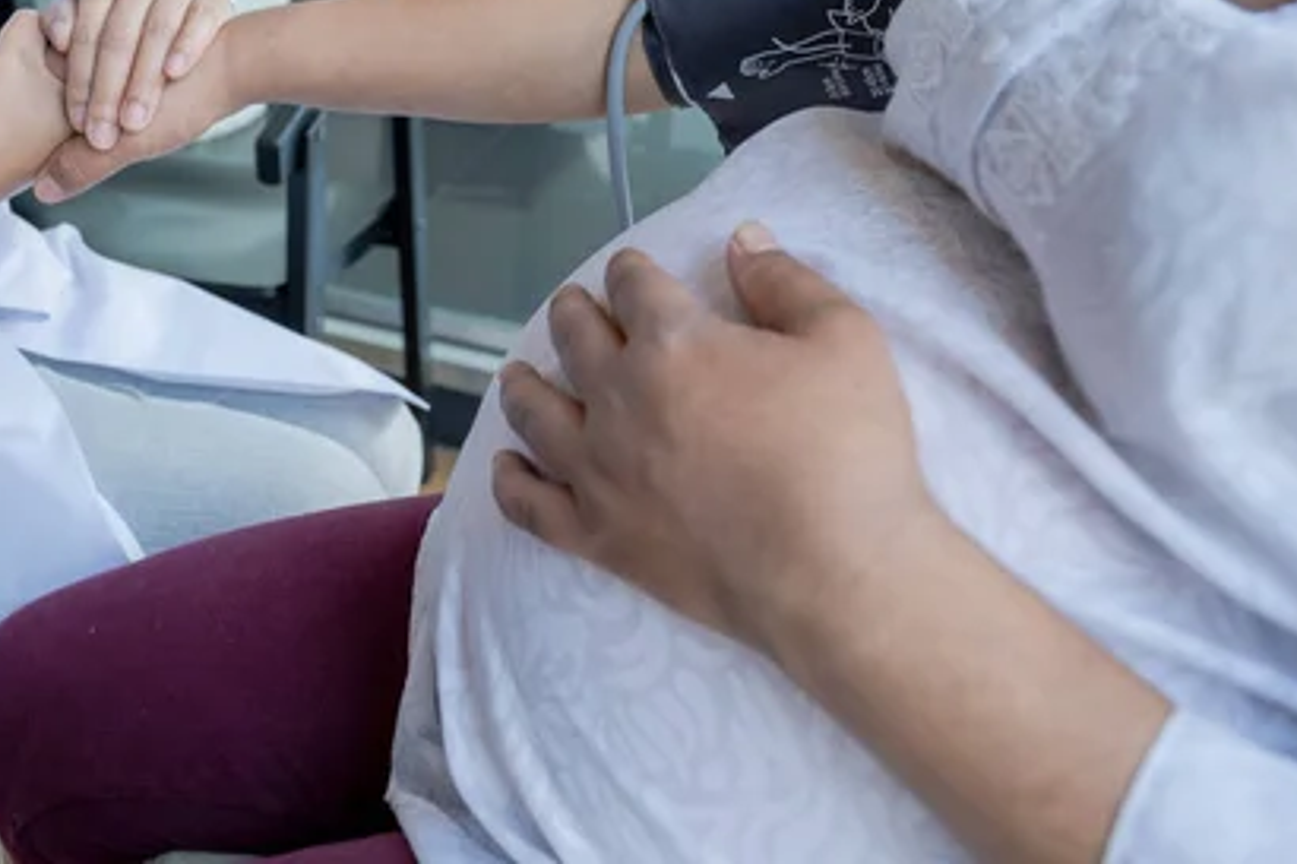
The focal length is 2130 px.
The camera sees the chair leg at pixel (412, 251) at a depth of 1.9 metres.
